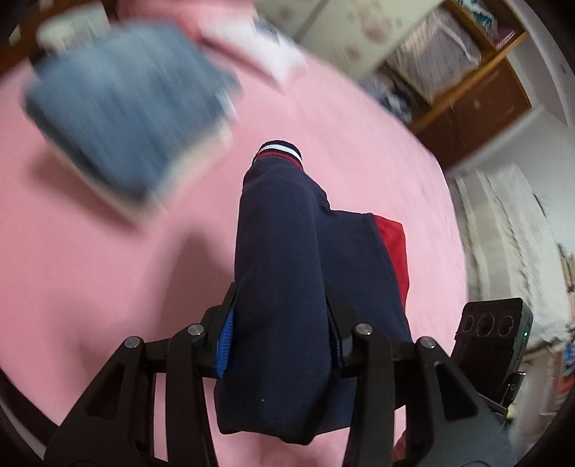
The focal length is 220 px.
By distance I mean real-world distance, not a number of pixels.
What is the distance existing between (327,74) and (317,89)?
0.366m

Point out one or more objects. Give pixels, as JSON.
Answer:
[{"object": "white bed", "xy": [509, 233]}, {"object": "pink blanket", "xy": [90, 273]}]

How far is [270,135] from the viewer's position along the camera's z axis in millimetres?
566

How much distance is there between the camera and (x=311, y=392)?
6.8cm

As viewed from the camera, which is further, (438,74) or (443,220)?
(438,74)

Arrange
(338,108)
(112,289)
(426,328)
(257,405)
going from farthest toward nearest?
(338,108) → (426,328) → (112,289) → (257,405)

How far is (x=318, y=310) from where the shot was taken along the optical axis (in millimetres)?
89

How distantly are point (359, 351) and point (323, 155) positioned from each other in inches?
25.51

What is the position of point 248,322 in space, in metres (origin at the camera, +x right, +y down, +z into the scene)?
(-0.014, 0.039, 0.089)

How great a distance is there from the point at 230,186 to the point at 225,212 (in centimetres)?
6.2

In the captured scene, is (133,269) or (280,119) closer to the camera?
(133,269)

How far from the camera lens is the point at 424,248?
76.5 cm

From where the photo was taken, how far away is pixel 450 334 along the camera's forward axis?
67.5 cm

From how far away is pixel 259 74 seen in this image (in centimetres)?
70.0

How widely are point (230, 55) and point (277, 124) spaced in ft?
1.481

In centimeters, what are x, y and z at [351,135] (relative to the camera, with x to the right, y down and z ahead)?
(28.1, -39.2, 80.6)

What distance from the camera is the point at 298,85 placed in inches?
31.34

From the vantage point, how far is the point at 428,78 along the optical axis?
167.7cm
